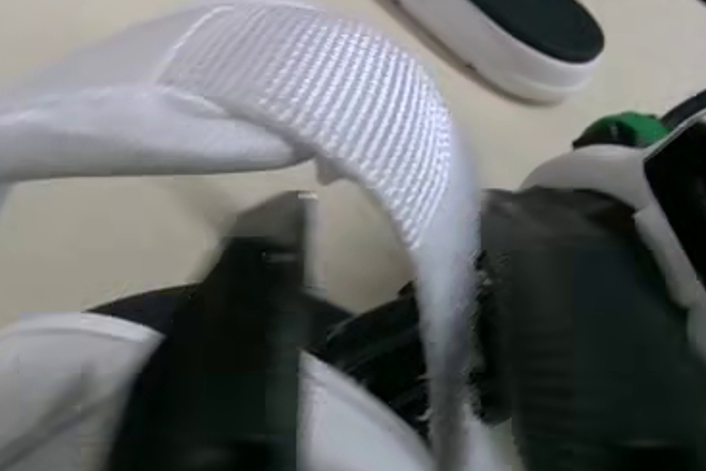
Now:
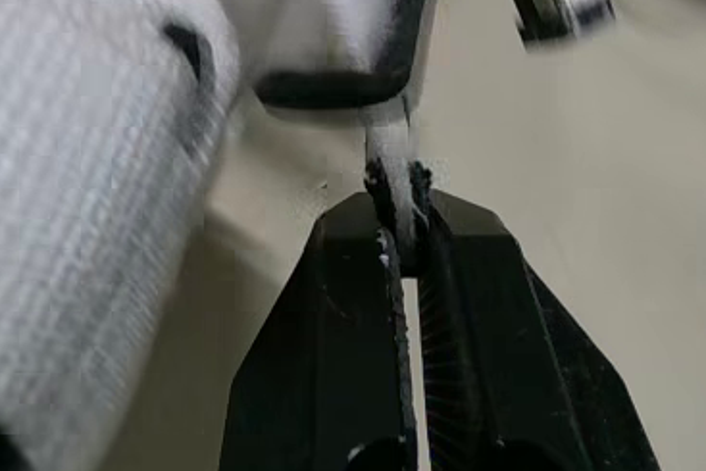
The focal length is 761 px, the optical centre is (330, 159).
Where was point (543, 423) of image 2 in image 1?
on the gripper
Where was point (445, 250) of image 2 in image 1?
on the gripper
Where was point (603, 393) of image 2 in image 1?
on the gripper
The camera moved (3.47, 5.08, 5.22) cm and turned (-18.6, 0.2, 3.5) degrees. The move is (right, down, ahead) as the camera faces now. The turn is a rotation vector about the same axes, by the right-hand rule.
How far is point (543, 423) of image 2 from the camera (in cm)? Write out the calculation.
In image 1: it moves with the camera, so can't triangulate
Depth by eye ≈ 6.1 cm
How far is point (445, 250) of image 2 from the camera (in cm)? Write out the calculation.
In image 1: it moves with the camera, so can't triangulate
Depth by eye ≈ 7.9 cm
